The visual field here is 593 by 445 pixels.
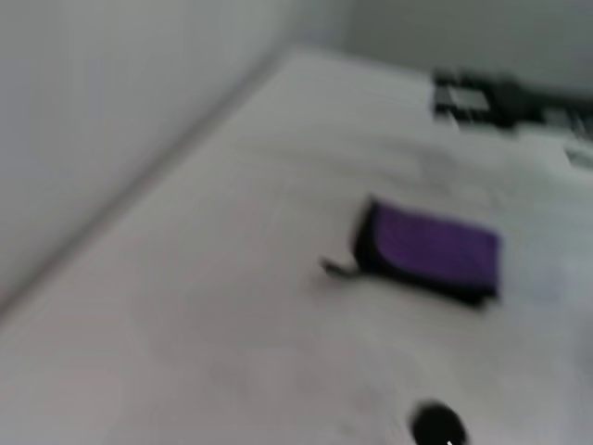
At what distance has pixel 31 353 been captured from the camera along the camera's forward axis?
0.410 metres

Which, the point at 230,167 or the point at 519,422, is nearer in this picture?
the point at 519,422

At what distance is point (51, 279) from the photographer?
466 millimetres

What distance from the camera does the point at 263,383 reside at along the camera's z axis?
0.413 metres

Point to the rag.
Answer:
(433, 251)

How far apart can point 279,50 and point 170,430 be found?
1.966 feet

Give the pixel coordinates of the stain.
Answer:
(437,425)

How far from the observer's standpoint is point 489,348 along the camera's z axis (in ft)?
1.509

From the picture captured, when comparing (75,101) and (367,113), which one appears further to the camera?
(367,113)

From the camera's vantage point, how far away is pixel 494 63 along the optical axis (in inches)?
43.49

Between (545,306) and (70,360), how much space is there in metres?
0.395

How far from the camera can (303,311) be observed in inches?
18.45

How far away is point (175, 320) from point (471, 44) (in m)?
0.894

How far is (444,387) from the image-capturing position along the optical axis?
16.76 inches

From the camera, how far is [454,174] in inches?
25.58

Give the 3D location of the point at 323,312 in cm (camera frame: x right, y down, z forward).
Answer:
(2.8, 7.3, 46.9)

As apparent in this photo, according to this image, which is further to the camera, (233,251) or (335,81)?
(335,81)

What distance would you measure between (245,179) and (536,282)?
301 mm

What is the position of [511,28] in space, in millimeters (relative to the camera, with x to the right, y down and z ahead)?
(411, -365, 1058)
